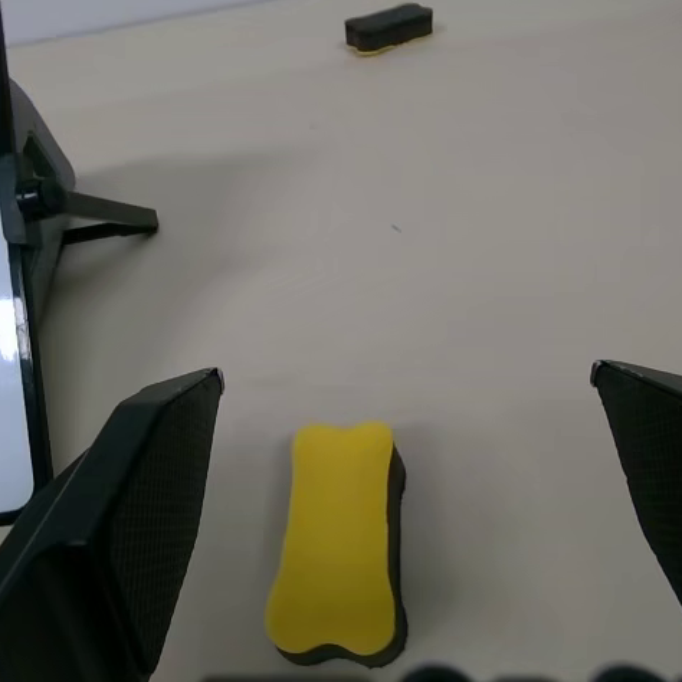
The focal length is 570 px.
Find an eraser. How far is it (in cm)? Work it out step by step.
Position in the image: (334, 561)
Edges: (282, 544), (400, 544)
Apparent span = 400 − 282 = 118 px
Physical span ≈ 3.3 cm
Depth = focal length × physical span / apparent span = 570 × 3.3 / 118 = 15.9 cm
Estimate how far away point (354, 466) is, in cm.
16.7
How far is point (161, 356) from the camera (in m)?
0.227
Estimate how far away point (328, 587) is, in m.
0.147
